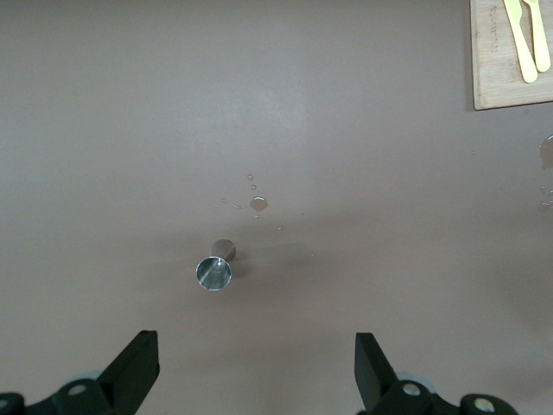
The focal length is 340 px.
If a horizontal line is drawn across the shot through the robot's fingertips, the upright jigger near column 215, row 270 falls above it.
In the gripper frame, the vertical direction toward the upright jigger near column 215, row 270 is down.
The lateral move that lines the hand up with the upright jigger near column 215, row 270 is 80 millimeters left.
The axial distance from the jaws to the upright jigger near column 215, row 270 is 300 millimeters.
